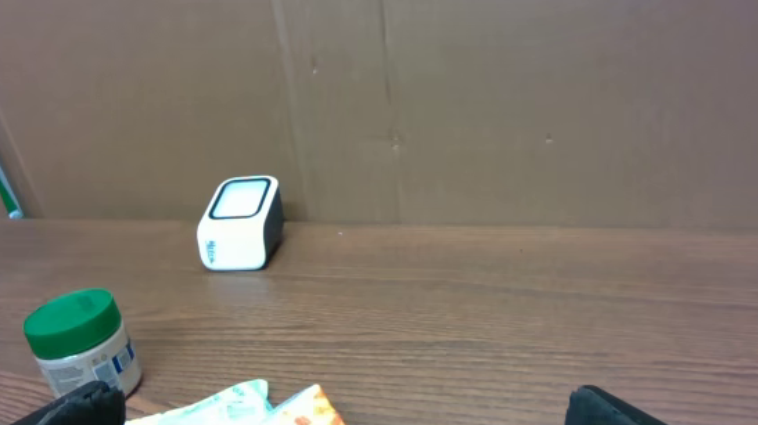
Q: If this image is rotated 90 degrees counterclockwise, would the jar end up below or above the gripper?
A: Below.
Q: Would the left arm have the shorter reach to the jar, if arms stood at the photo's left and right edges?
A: Yes.
